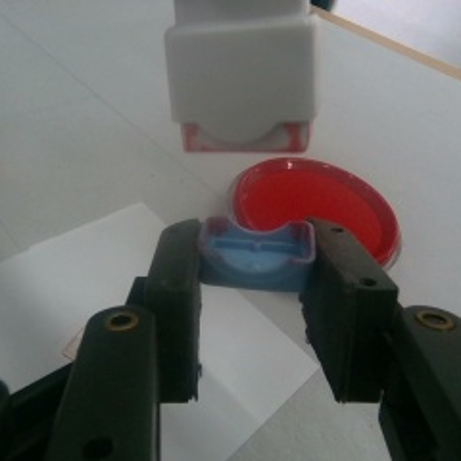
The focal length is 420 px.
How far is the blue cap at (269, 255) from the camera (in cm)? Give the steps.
Actual size ≈ 2.3 cm
Opposite edges: (199, 252), (314, 258)
Size in pixels = √((314 - 199)² + (258 - 252)²) = 115 px
Depth = focal length · actual size / size in pixels = 420 · 2.3 / 115 = 8.4 cm
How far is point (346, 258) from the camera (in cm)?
8.0
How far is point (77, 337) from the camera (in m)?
0.142
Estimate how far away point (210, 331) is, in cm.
15.1
